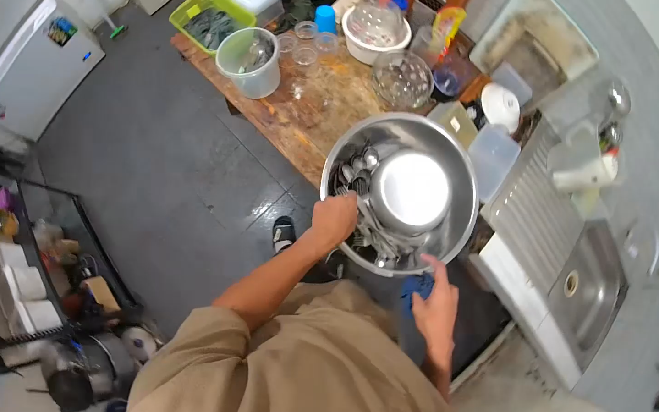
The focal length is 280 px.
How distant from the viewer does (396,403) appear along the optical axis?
0.227 m

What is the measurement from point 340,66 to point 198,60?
49.4cm

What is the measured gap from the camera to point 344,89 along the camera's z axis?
80.9 cm

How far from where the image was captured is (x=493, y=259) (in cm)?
71.1

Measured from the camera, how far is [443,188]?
2.103ft

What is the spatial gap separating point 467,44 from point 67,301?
201.0 cm

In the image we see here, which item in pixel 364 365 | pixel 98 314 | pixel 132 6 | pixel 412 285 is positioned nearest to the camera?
pixel 364 365

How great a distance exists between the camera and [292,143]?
2.574 feet

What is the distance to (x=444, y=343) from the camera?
0.415 m

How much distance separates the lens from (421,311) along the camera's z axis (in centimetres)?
45.3

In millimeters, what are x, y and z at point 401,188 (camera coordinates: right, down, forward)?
(166, -40, 633)

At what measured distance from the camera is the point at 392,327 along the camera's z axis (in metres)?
0.555

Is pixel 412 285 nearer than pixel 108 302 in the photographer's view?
Yes

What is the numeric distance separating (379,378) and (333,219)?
0.320 metres

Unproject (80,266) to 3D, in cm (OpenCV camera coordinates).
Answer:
(-144.8, 38.2, 114.4)

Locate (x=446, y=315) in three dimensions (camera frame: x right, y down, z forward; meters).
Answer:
(0.202, 0.186, 0.427)

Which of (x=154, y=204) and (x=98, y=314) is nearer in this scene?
(x=98, y=314)

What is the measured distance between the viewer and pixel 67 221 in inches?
51.32

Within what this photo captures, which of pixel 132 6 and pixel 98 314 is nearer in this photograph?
pixel 98 314

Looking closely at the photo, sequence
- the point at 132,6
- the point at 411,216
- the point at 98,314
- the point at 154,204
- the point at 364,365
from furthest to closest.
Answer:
the point at 132,6
the point at 154,204
the point at 98,314
the point at 411,216
the point at 364,365

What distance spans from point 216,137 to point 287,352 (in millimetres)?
1540

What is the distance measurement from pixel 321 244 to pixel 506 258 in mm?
585

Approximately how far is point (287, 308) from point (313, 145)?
0.467 m
